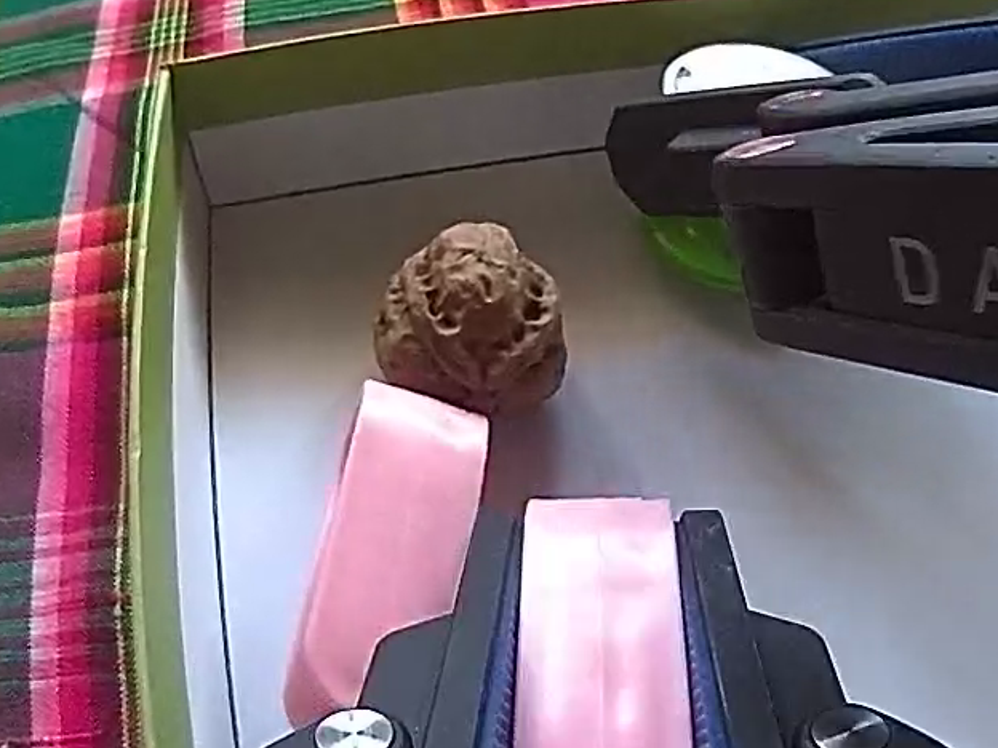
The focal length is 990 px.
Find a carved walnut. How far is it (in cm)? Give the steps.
Location: (467, 314)
Edges: (387, 285), (566, 345)
Size in pixels = sqrt((566 - 387)^2 + (345 - 285)^2) = 189 px
True size: about 2.7 cm
Distance from the camera = focal length * true size / size in pixels = 990 * 2.7 / 189 = 14.1 cm
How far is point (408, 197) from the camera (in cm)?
18.1
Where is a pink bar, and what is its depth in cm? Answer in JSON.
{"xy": [384, 553], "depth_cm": 11.1}
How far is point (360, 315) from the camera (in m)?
0.164
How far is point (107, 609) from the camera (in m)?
0.129
